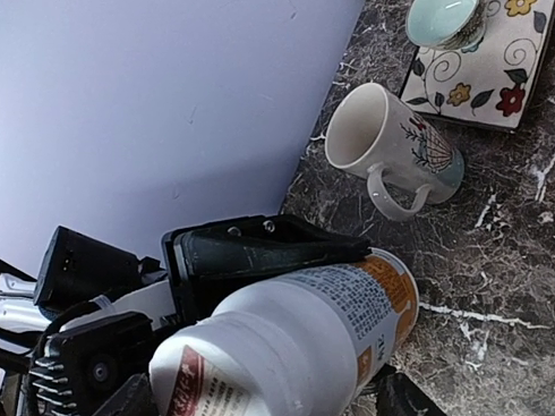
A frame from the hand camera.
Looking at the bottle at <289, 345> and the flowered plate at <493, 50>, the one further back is the flowered plate.
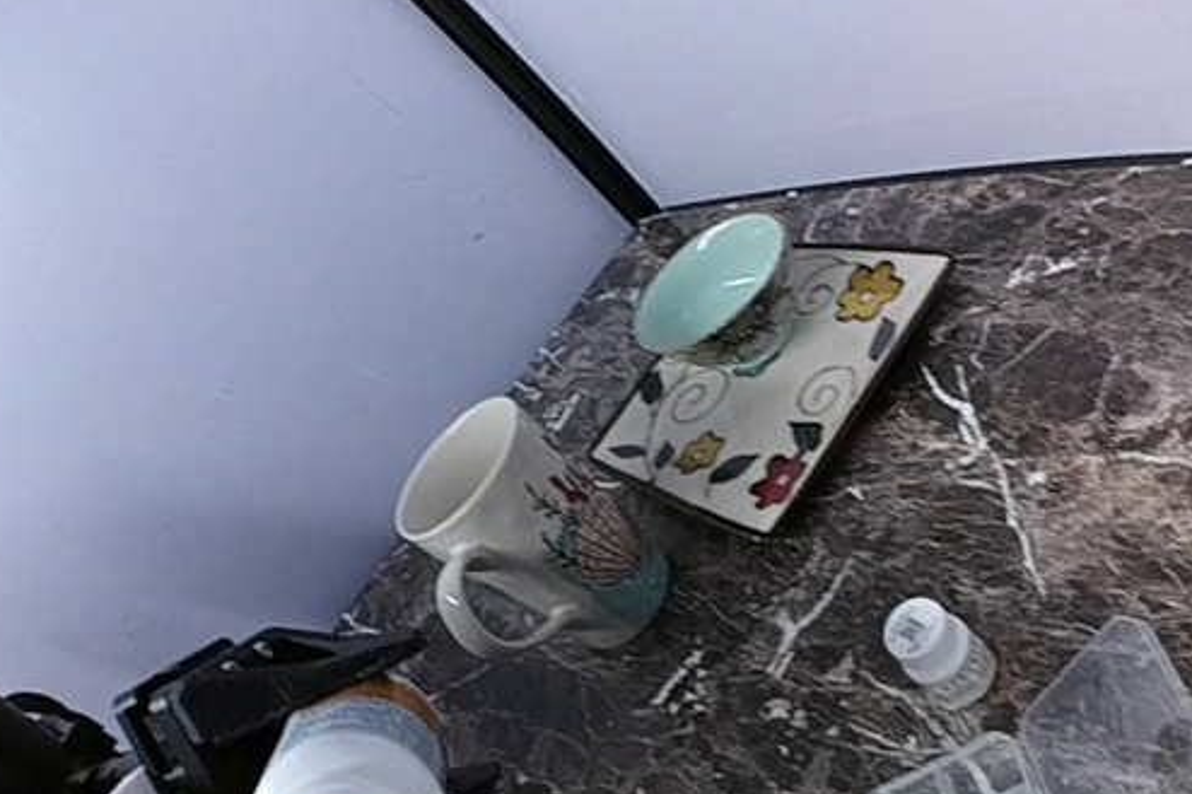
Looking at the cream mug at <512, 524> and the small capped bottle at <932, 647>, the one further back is the cream mug.
